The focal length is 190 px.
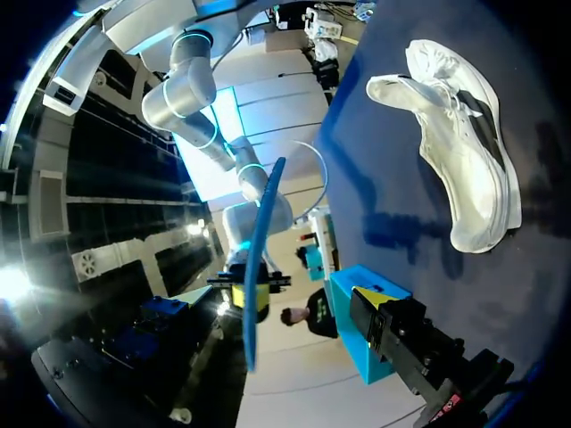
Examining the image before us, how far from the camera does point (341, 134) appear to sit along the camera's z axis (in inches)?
24.30

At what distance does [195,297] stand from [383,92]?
0.235m

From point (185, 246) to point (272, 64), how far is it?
4.681 m

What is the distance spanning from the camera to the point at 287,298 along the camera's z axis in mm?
2720

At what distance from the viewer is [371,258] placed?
601 millimetres

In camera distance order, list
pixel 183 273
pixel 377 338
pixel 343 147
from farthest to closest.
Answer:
pixel 183 273 → pixel 343 147 → pixel 377 338

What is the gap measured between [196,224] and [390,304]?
5.877m

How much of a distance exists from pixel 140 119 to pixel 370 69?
5.418 m

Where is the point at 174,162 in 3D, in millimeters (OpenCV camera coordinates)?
(-3202, -1635, 4694)

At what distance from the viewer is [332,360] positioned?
173.4cm

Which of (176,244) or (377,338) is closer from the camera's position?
(377,338)

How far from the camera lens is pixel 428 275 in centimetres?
30.5

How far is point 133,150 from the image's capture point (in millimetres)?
3271

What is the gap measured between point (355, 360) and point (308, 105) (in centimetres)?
252.7

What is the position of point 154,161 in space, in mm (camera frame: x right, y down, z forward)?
(-3382, -1488, 3949)

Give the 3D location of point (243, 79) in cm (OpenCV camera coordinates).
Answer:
(-56.9, -194.3, 207.6)

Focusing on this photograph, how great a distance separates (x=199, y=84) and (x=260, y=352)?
2909 millimetres

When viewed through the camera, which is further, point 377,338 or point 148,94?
point 148,94

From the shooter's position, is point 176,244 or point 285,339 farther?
point 176,244

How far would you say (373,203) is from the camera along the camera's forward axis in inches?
20.53

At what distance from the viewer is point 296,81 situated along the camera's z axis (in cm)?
200.9

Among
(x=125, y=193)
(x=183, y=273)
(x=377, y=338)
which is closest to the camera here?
(x=377, y=338)

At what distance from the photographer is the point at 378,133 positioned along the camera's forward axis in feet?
1.284
